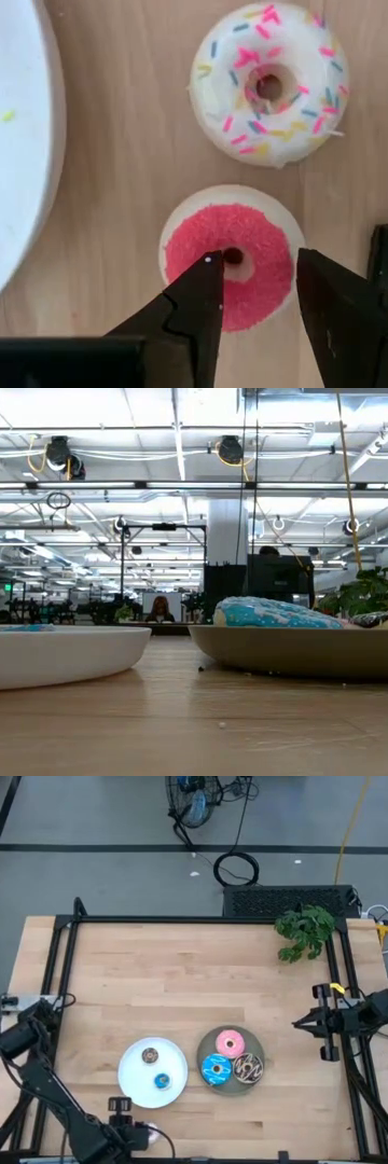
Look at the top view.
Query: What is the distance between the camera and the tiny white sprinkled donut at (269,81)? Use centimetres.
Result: 10.6 centimetres, roughly.
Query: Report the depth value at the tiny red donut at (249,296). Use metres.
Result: 0.107 metres, roughly.
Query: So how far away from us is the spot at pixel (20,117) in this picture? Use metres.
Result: Roughly 0.126 metres.
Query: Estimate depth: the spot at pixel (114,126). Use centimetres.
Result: 13.6 centimetres from the camera.
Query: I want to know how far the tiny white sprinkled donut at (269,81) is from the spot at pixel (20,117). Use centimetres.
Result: They're about 8.6 centimetres apart.
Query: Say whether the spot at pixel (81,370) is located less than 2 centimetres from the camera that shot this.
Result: No
